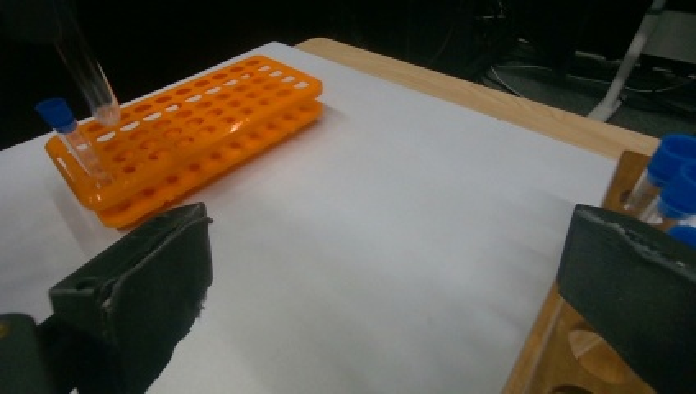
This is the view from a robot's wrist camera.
Is a small leftward camera yaw a good way to centre the blue-capped test tube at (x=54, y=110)?
Yes
With the camera turning leftward, would whatever is at the centre of the current view leave the shot earlier or later than the blue-capped test tube?
Earlier
If this photo were rotated a quarter turn clockwise, which part would the orange rack at (x=187, y=133) end up in, top or bottom?
Top
